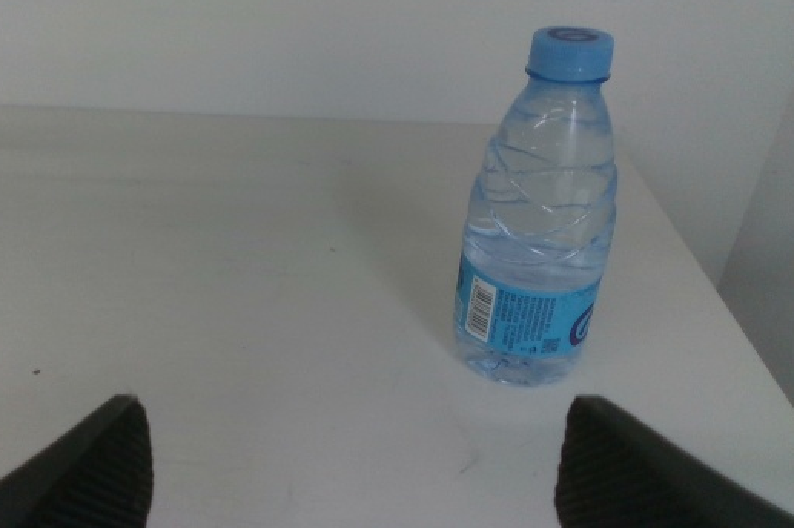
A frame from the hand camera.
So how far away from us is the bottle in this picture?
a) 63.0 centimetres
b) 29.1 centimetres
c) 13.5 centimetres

b

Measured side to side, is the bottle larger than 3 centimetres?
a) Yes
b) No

a

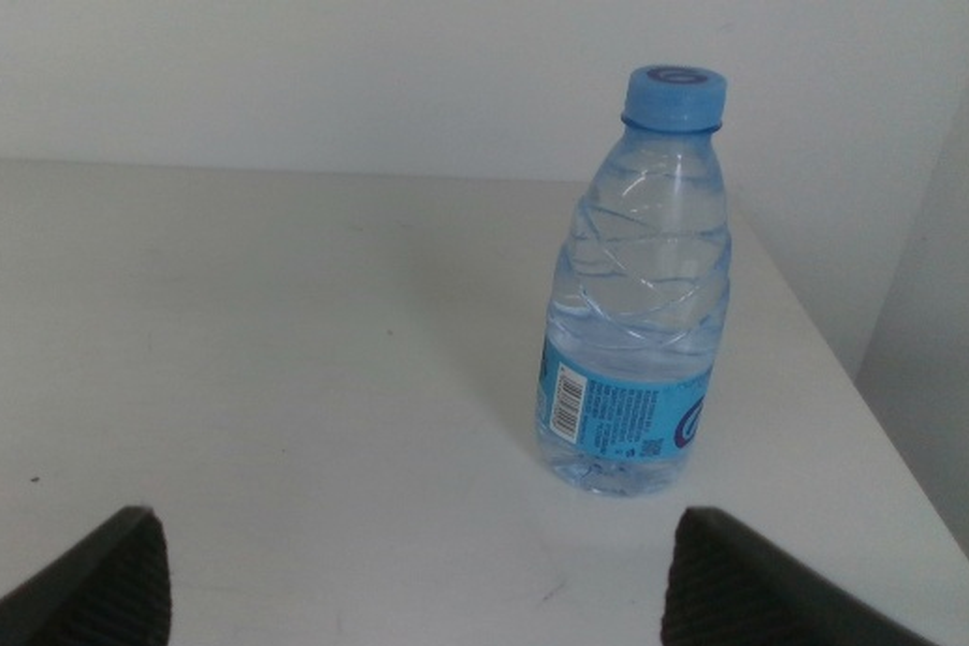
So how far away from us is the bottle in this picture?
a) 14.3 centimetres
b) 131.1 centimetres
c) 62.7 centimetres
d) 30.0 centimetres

d

